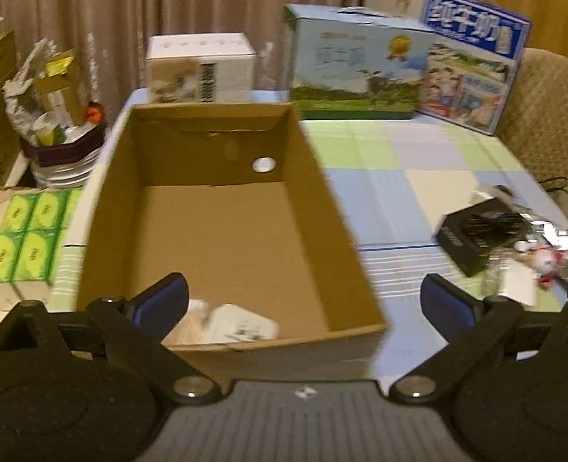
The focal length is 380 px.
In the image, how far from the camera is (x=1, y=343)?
0.227ft

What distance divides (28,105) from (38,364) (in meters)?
1.184

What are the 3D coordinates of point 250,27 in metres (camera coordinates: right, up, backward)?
(-0.151, 0.859, -1.444)

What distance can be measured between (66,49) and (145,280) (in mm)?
1509

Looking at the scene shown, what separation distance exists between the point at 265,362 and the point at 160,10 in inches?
59.62

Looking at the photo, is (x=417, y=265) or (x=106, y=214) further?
(x=417, y=265)

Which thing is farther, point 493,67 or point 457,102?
point 457,102

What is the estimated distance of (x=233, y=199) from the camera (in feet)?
1.710

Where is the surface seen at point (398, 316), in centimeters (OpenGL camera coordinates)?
(12.7, -9.8, -40.5)

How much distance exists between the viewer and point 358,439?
0.168ft

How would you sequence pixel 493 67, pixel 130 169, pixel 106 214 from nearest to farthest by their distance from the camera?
pixel 106 214 → pixel 130 169 → pixel 493 67

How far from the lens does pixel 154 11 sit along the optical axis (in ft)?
4.175

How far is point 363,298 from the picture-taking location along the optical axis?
0.926 ft

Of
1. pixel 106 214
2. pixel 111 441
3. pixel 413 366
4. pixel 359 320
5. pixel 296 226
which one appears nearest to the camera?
pixel 111 441

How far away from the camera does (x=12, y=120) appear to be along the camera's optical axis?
871mm

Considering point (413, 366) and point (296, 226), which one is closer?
point (413, 366)

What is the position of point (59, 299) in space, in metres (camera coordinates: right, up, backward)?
(-0.255, -0.085, -0.373)

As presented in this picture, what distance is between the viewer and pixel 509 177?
635 mm

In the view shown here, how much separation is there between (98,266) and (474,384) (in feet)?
0.974

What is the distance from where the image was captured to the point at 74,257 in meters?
0.418

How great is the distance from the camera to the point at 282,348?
0.753 ft

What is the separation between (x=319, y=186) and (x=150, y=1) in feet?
4.358

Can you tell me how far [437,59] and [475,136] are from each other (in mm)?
191
